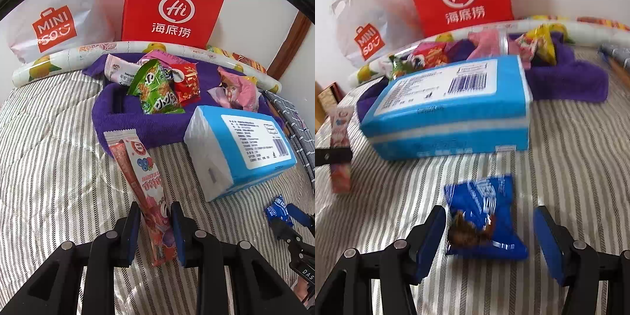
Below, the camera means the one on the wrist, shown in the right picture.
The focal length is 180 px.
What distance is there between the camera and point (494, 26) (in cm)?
30.8

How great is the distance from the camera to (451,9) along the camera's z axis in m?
0.323

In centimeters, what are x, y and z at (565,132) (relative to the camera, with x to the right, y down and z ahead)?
(8.9, -2.5, 15.8)

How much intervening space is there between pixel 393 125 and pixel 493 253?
128 millimetres

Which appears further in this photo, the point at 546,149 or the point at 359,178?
the point at 359,178

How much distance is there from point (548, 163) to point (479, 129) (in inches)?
2.50

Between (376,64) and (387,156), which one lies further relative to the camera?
(376,64)

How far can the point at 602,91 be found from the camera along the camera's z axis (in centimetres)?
16.7

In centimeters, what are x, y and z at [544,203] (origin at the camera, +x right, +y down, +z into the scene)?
(5.2, 3.3, 12.1)

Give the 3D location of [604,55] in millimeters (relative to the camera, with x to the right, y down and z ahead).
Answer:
(247, -202, 237)

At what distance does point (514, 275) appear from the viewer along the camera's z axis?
96mm

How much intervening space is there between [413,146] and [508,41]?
0.539 ft

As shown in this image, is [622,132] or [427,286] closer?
[427,286]

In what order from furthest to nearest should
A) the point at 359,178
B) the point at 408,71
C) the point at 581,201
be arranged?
1. the point at 408,71
2. the point at 359,178
3. the point at 581,201

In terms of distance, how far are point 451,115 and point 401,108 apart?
0.150 ft

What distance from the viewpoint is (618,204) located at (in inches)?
4.00

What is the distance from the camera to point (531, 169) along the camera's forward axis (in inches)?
5.55

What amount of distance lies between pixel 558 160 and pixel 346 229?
0.220 metres

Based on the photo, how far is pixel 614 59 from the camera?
0.206 metres

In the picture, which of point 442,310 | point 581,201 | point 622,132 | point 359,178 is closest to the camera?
point 442,310

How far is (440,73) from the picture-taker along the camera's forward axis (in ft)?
0.533

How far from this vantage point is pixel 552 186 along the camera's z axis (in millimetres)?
127

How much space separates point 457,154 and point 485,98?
63 mm
